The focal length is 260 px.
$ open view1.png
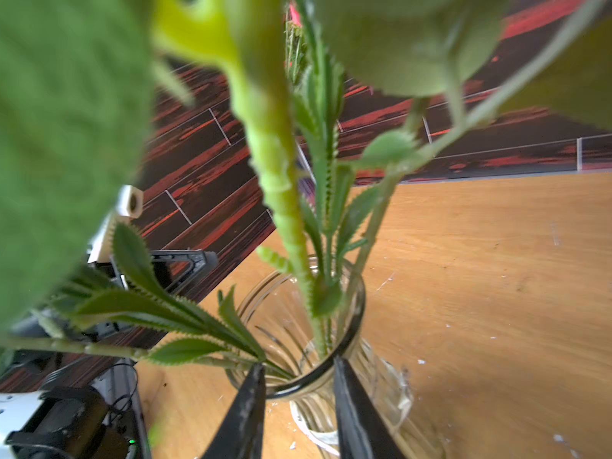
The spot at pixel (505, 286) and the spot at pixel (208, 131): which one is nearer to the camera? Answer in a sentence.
From the camera's viewpoint, the closer of the spot at pixel (505, 286) and the spot at pixel (208, 131) is the spot at pixel (505, 286).
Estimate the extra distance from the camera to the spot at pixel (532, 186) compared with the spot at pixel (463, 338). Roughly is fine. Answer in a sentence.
From the viewpoint, the spot at pixel (532, 186) is farther than the spot at pixel (463, 338) by approximately 137 millimetres.
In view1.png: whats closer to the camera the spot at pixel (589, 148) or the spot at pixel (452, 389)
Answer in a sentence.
Checking the spot at pixel (589, 148) against the spot at pixel (452, 389), the one with less depth is the spot at pixel (452, 389).
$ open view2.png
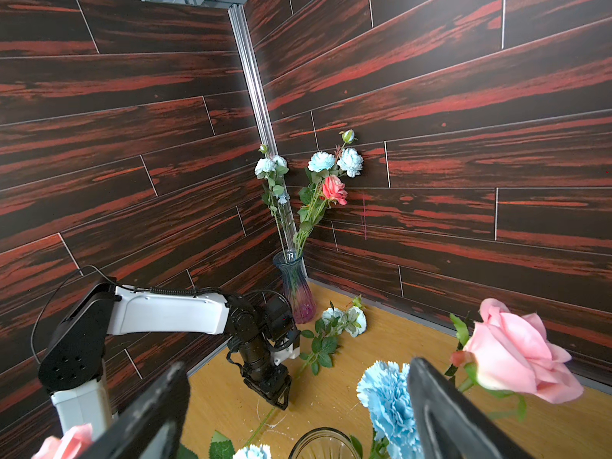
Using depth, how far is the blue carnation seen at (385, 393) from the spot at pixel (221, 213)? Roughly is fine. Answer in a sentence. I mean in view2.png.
Taking depth into account, the blue carnation seen at (385, 393) and the spot at pixel (221, 213) are 763 millimetres apart.
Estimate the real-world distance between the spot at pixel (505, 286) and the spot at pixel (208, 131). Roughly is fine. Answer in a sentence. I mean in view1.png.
The vector from the spot at pixel (505, 286) to the spot at pixel (208, 131) has a length of 752 millimetres.
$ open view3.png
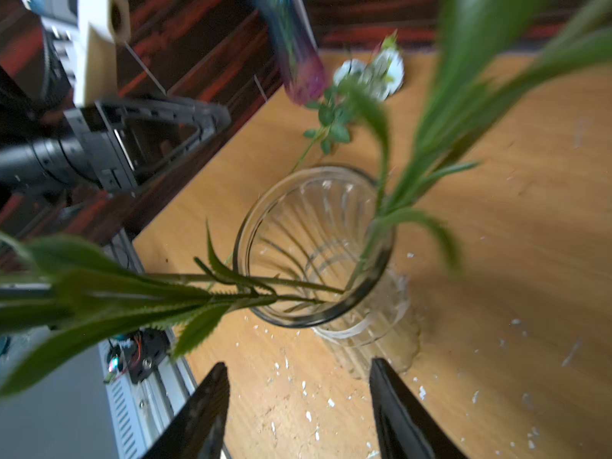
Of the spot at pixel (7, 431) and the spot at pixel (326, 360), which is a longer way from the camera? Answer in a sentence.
Looking at the spot at pixel (7, 431) and the spot at pixel (326, 360), the one further back is the spot at pixel (7, 431).
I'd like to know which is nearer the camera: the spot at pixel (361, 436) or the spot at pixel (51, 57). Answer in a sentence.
Comparing the spot at pixel (361, 436) with the spot at pixel (51, 57), the nearer to the camera is the spot at pixel (51, 57).
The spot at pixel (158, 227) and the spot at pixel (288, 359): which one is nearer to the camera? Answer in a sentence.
Looking at the spot at pixel (158, 227) and the spot at pixel (288, 359), what sits nearer the lens is the spot at pixel (288, 359).
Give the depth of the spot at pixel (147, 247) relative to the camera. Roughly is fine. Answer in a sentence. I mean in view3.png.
The camera is separated from the spot at pixel (147, 247) by 573 millimetres.
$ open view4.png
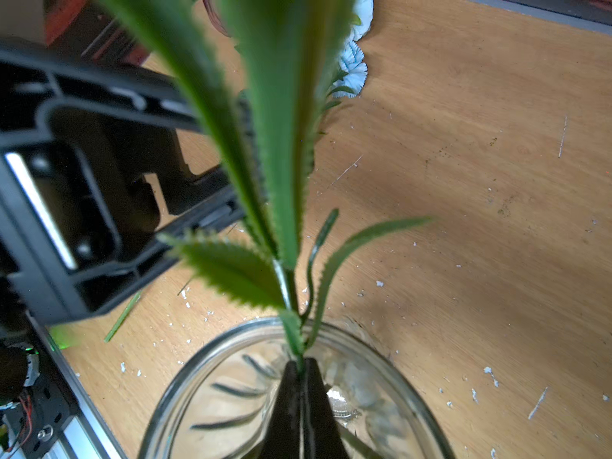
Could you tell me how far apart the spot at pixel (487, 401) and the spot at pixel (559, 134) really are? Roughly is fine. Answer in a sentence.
The vector from the spot at pixel (487, 401) to the spot at pixel (559, 134) has a length of 278 millimetres.
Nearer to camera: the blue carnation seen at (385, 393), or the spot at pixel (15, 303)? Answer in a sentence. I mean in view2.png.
In the comparison between the blue carnation seen at (385, 393) and the spot at pixel (15, 303), the closer to the camera is the blue carnation seen at (385, 393).
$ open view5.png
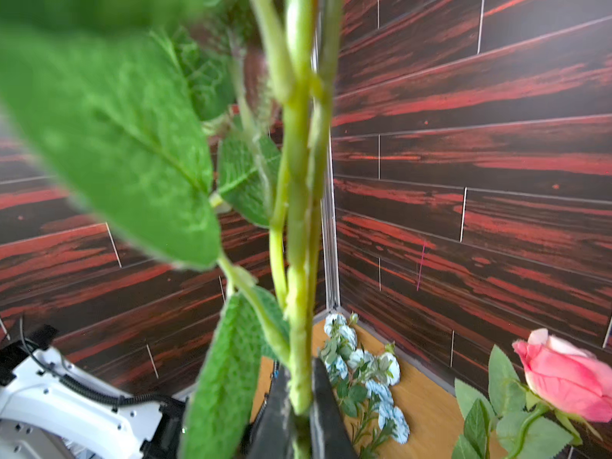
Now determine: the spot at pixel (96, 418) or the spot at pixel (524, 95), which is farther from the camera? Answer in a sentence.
Of the spot at pixel (96, 418) and the spot at pixel (524, 95), the camera is farther from the spot at pixel (524, 95).
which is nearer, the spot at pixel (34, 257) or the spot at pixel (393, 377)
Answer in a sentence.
Between the spot at pixel (34, 257) and the spot at pixel (393, 377), the one that comes first in depth is the spot at pixel (34, 257).
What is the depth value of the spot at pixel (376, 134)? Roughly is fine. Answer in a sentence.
The distance between the lens and the spot at pixel (376, 134) is 697 millimetres.
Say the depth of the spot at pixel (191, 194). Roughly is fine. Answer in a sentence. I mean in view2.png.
The camera's distance to the spot at pixel (191, 194) comes out to 787 millimetres.
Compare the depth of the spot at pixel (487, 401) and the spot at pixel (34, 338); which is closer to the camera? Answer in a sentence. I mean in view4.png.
Looking at the spot at pixel (487, 401) and the spot at pixel (34, 338), what sits nearer the lens is the spot at pixel (487, 401).
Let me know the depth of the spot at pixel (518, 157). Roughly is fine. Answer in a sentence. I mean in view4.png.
The spot at pixel (518, 157) is at a depth of 301 millimetres.
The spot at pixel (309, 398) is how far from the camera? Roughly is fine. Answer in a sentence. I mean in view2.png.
Seen from the camera, the spot at pixel (309, 398) lies at a depth of 628 millimetres.
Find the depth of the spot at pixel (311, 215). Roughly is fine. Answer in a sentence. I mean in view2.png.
The scene depth at the spot at pixel (311, 215) is 752 millimetres.
